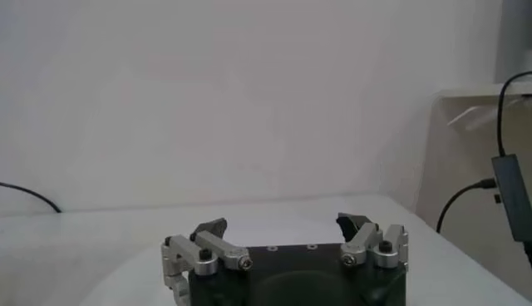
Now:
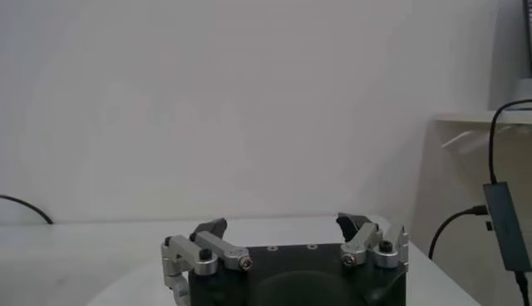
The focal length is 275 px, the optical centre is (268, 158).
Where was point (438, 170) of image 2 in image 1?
[444, 147]
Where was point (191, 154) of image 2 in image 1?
[195, 138]
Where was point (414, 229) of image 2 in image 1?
[420, 207]
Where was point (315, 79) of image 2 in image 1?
[318, 58]
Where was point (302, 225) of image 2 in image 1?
[309, 206]
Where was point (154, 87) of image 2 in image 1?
[155, 71]
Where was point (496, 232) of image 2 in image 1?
[505, 204]
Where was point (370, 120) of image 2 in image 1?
[374, 99]
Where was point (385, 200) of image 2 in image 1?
[391, 179]
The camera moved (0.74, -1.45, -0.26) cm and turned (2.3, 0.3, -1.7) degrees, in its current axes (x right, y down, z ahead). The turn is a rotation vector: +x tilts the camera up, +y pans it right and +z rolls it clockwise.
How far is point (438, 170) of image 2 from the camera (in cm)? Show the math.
Same point in image 1: (444, 147)
Lens distortion: small
Corrected for the turn = (444, 147) rotated by (-2.3, -0.3, 1.7) degrees = (442, 163)
Disparity in y = 163 - 170 = -7 px, too small to triangulate
Depth by eye ≈ 57.2 cm
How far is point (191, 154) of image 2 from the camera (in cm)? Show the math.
Same point in image 1: (195, 138)
Lens distortion: small
Corrected for the turn = (195, 138) rotated by (-2.3, -0.3, 1.7) degrees = (194, 147)
Disparity in y = 147 - 154 = -7 px, too small to triangulate
Depth by eye ≈ 56.7 cm
